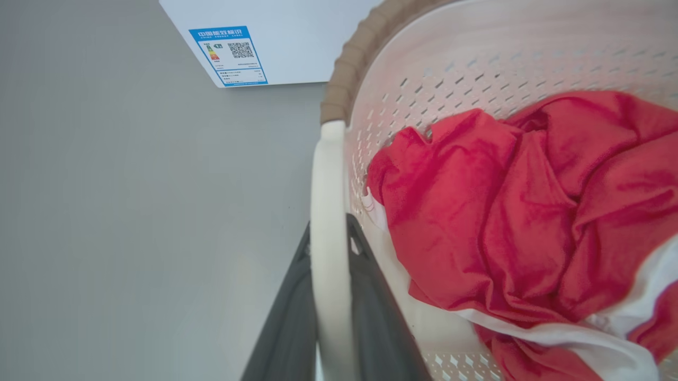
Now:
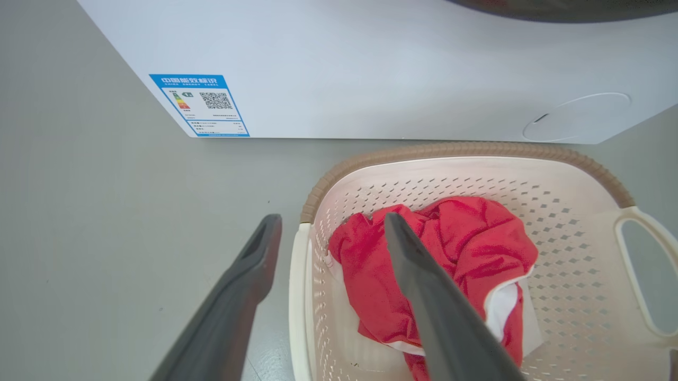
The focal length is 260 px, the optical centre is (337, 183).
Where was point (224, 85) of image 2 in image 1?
[248, 35]
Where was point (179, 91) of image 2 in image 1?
[211, 43]
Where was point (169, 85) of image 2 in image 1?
[204, 38]
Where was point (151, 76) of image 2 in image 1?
[190, 31]
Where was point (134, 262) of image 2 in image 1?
[183, 194]
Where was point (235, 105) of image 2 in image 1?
[256, 53]
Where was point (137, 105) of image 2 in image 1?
[167, 64]
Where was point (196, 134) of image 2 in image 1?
[223, 84]
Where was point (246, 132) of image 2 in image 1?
[264, 80]
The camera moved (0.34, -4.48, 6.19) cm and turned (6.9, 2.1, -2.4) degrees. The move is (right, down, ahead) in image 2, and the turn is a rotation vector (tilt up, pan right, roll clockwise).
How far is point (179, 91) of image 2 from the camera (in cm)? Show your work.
Same point in image 1: (211, 43)
Lens distortion: small
With the camera's turn undone = (211, 43) rotated by (-6.9, -2.1, 2.4) degrees = (212, 74)
Disparity in x = 212 - 179 = 33 px
Pixels from centre = 212 - 337 = -125 px
Depth = (focal length * move right - pixels from centre * move ahead) / disparity = (260 * 0.34 - (-125) * 6.19) / 33 = (88.4 - (-773.75)) / 33 = 862.15 / 33 = 26.1 cm
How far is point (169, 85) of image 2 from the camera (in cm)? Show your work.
Same point in image 1: (204, 38)
Lens distortion: small
With the camera's turn undone = (204, 38) rotated by (-6.9, -2.1, 2.4) degrees = (205, 69)
Disparity in x = 205 - 169 = 36 px
Pixels from centre = 205 - 337 = -132 px
Depth = (focal length * move right - pixels from centre * move ahead) / disparity = (260 * 0.34 - (-132) * 6.19) / 36 = (88.4 - (-817.08)) / 36 = 905.48 / 36 = 25.2 cm
